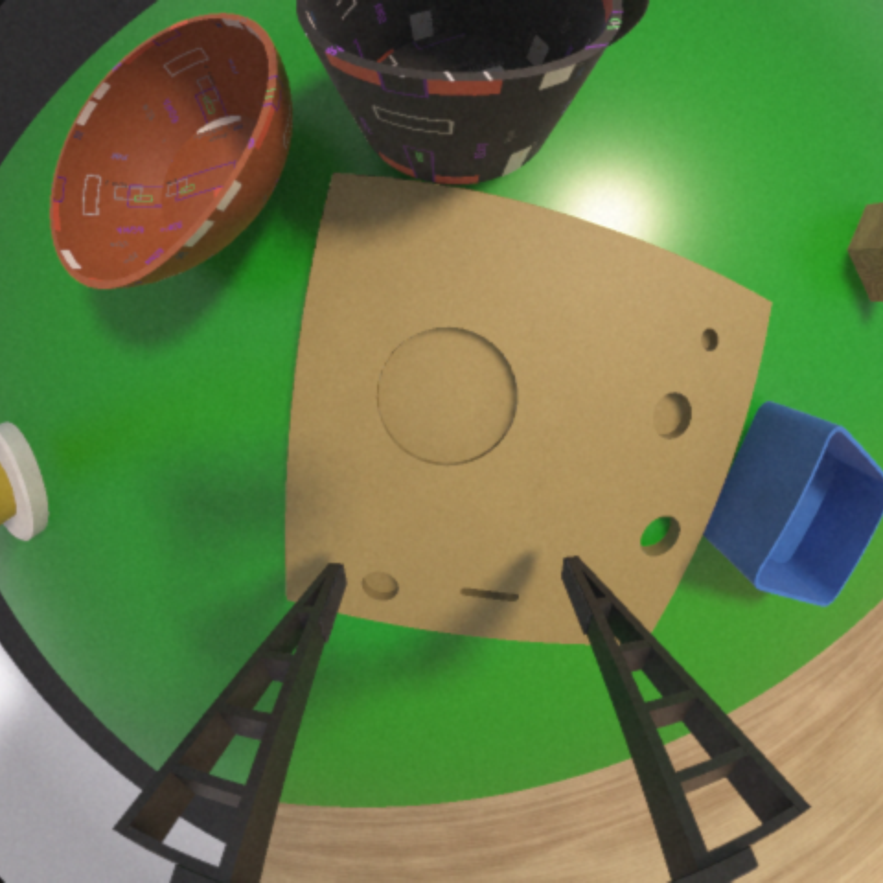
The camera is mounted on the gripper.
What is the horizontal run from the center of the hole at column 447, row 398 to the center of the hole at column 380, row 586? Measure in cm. 9.1cm.
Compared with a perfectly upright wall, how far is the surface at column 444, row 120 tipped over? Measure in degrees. 1 degree.
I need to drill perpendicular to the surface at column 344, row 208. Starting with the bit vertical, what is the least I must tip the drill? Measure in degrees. 0 degrees.
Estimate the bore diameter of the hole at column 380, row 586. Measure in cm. 1.7cm.
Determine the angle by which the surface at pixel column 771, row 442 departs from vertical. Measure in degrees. 0 degrees.
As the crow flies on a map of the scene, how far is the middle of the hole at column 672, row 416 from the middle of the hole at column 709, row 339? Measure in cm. 3.7cm.
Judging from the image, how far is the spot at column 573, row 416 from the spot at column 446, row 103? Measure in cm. 11.5cm.
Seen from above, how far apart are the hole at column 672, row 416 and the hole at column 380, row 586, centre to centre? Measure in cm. 14.9cm.
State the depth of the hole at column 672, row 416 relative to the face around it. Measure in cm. 0.7cm.
